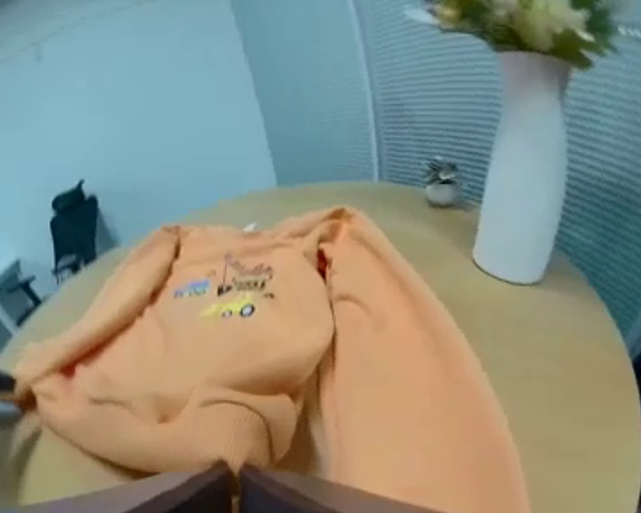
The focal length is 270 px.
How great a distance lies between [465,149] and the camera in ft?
3.08

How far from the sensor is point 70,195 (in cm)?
140.1

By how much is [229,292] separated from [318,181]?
1.58m

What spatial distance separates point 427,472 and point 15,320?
2341mm

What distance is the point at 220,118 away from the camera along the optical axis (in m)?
1.93

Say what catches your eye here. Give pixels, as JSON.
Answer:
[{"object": "vase", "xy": [518, 177]}]

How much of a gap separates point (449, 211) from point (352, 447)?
0.48m

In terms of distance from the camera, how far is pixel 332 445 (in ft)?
0.46

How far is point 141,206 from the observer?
5.961ft

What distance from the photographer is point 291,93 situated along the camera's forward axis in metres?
1.62

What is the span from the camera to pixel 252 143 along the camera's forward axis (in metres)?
2.10

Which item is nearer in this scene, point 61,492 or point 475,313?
point 61,492

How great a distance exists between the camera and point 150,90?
5.362 ft

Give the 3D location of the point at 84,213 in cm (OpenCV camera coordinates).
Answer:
(-151.7, -39.2, 140.2)

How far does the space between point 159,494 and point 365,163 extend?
1444 mm

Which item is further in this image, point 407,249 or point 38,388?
point 407,249

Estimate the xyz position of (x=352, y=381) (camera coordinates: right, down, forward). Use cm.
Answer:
(2.5, 8.3, 17.4)

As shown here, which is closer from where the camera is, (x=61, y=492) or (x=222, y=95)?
(x=61, y=492)
